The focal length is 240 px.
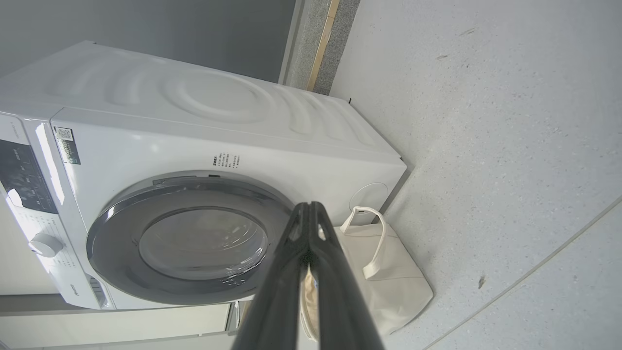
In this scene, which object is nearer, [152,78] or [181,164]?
[181,164]

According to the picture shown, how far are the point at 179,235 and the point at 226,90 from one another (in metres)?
0.382

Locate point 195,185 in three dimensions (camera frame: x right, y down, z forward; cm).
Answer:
(-21.0, 2.1, 44.4)

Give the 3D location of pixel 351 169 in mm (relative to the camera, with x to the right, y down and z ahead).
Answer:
(95, -11, 526)

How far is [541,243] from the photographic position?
0.338 m

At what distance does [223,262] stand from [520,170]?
2.277 ft

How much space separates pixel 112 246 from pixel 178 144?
0.250 meters

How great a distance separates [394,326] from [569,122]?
44.8 centimetres

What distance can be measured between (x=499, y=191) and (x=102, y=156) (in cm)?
67.5

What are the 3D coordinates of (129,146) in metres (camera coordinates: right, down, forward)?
(-0.303, -0.047, 0.401)

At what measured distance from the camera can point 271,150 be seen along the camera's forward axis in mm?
466

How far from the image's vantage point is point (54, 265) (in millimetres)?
492

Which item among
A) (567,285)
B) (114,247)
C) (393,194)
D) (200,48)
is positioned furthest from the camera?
(200,48)

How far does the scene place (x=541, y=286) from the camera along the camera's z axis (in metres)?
0.331

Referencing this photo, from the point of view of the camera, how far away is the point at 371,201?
1.956 feet

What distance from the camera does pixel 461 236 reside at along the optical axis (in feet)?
1.476

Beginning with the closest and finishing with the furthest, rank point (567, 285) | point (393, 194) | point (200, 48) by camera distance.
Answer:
point (567, 285) → point (393, 194) → point (200, 48)

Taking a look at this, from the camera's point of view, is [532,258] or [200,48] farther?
[200,48]

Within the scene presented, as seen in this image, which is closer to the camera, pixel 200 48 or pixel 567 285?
pixel 567 285

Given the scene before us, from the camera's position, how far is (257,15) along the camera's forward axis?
1039mm

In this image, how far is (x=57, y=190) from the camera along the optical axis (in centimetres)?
39.3

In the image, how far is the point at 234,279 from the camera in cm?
70.1

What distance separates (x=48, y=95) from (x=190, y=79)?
0.988ft
